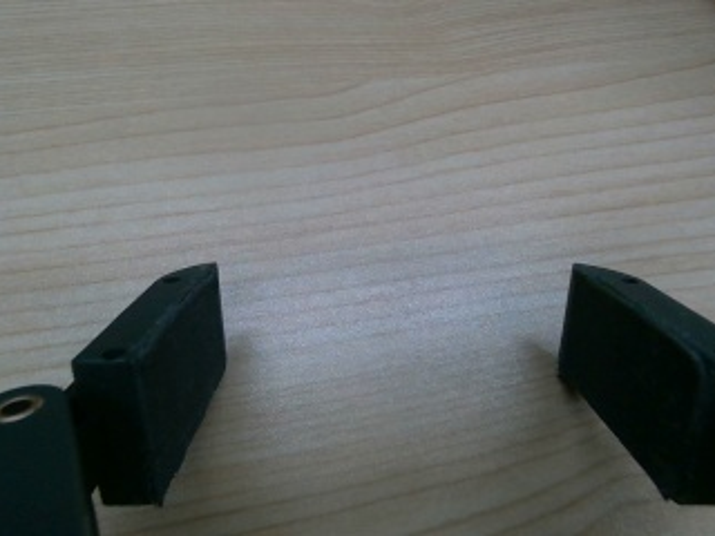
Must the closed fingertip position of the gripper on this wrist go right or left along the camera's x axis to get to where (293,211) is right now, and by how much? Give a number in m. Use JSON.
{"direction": "left", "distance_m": 0.023}

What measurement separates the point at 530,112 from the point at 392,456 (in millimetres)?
104

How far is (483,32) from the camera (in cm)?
15.9

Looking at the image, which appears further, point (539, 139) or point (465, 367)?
point (539, 139)

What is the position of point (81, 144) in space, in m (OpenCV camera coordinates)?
(-0.077, -0.034, 0.132)

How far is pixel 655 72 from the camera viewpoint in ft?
0.496

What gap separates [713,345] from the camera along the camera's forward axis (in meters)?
0.062

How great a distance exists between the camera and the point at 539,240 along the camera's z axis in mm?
120

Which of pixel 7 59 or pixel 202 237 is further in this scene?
pixel 7 59

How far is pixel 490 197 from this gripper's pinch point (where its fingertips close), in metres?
0.039

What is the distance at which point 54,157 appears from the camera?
0.425 feet

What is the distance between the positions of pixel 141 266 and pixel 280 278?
0.033 metres

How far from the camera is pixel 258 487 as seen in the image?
0.091 m

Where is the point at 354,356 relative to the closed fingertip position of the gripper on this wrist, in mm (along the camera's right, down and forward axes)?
(-8, 11, -9)

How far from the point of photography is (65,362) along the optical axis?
0.102m

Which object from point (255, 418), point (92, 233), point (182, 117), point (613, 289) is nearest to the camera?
point (613, 289)

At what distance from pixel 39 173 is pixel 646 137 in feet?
0.548

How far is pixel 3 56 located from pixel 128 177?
7.0cm

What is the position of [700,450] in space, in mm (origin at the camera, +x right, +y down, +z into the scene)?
(44, 23, 63)

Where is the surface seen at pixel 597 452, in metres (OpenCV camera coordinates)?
(0.047, 0.036, 0.096)

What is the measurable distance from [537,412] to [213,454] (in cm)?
6.5

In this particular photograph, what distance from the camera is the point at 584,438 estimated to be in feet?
0.318

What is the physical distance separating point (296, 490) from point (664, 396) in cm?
6.4

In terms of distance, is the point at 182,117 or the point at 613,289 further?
the point at 182,117

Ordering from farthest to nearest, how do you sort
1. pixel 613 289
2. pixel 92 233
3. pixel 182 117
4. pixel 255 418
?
1. pixel 182 117
2. pixel 92 233
3. pixel 255 418
4. pixel 613 289

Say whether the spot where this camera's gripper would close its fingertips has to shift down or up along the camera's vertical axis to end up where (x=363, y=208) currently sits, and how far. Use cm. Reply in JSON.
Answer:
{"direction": "up", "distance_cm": 2.3}

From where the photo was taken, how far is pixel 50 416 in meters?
0.057
